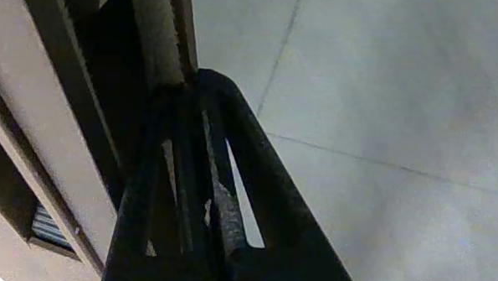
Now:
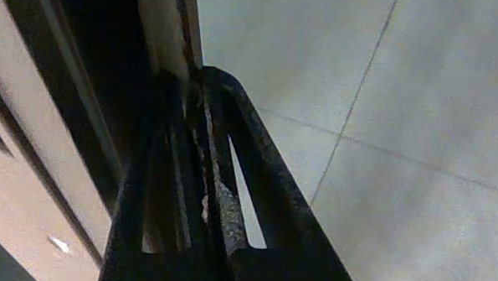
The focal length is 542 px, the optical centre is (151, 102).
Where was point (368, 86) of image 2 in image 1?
[277, 81]
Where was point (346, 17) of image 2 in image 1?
[255, 18]
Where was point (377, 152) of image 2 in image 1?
[287, 140]
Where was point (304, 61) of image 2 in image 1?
[219, 62]
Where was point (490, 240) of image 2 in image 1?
[387, 211]
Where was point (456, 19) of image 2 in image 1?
[352, 14]
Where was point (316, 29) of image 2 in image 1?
[229, 32]
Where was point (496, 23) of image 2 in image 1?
[386, 15]
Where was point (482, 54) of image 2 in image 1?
[375, 44]
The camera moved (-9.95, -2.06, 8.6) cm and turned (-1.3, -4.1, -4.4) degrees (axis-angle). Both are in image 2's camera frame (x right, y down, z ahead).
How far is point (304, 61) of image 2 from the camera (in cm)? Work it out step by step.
In image 1: (219, 62)
Lens distortion: small
Without the rotation = (219, 62) rotated by (1.3, 4.1, 4.4) degrees = (262, 56)
Parallax in x = 262 − 304 = -42 px
Pixels from centre = 262 − 151 = 111 px
Depth = (focal length × move right − pixels from centre × move ahead) ÷ parallax = (542 × (-9.95) − 111 × 8.6) ÷ (-42) = (-5392.9 − 954.6) ÷ (-42) = -6347.5 ÷ (-42) = 151.1 cm
